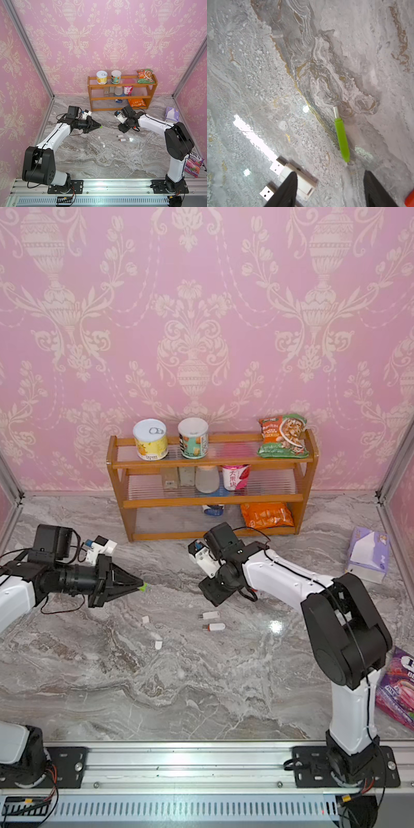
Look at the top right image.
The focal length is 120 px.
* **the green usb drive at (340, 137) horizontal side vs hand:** Right
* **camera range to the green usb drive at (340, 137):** 5 inches
